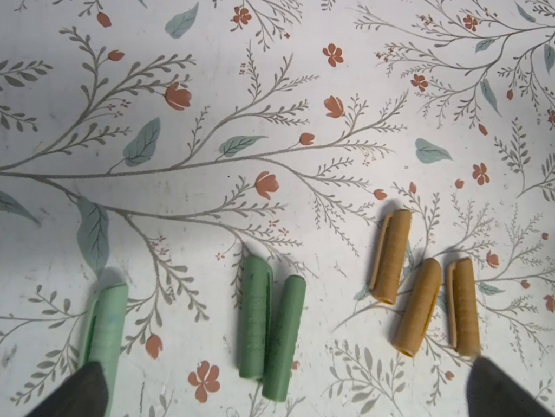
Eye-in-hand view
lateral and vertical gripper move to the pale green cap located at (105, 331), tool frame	3 inches to the left, 2 inches down
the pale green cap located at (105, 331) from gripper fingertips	5 inches
